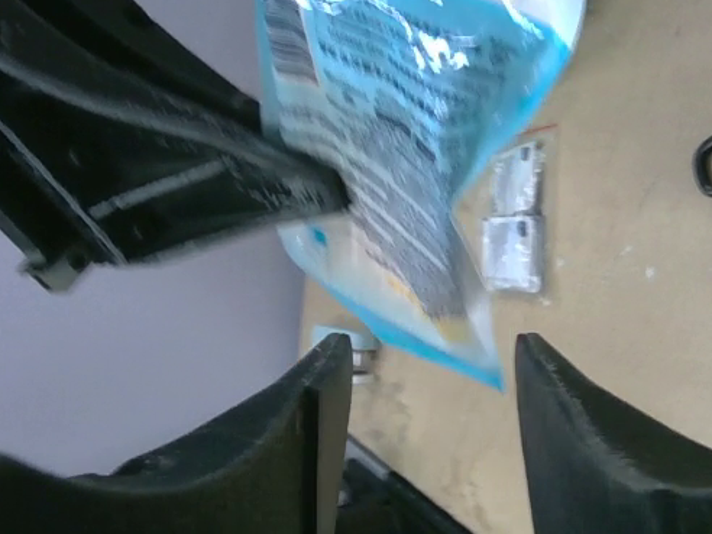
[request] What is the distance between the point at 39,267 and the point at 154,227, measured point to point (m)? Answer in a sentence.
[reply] That's roughly 0.036 m.
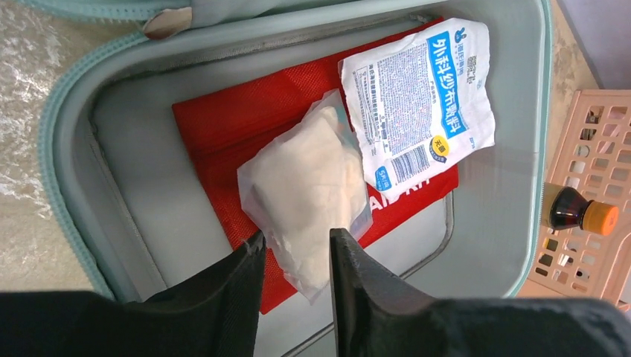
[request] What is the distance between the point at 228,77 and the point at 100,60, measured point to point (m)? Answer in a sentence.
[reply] That's roughly 0.093 m.
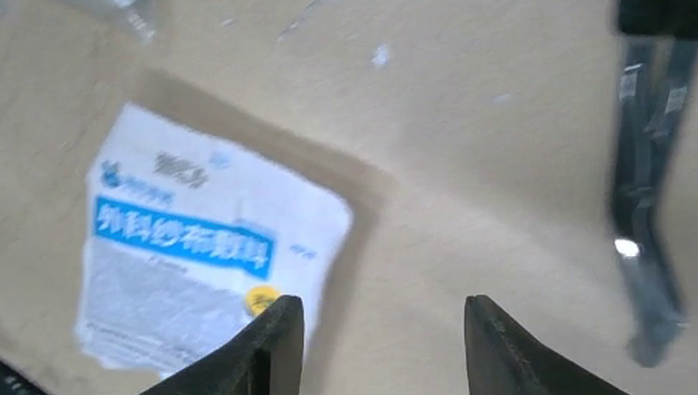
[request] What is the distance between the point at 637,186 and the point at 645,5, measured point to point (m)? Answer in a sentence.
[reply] That's roughly 0.049 m.
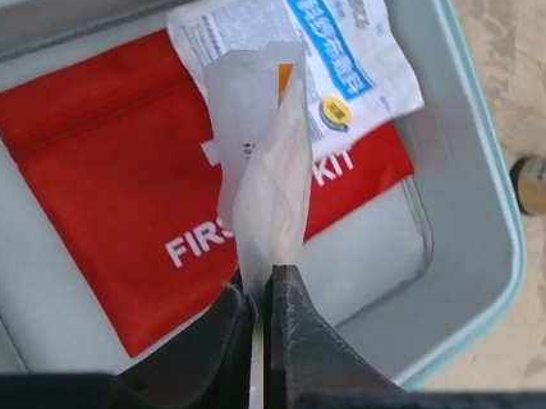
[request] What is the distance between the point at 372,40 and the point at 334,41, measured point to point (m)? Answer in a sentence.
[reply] That's roughly 0.024 m.
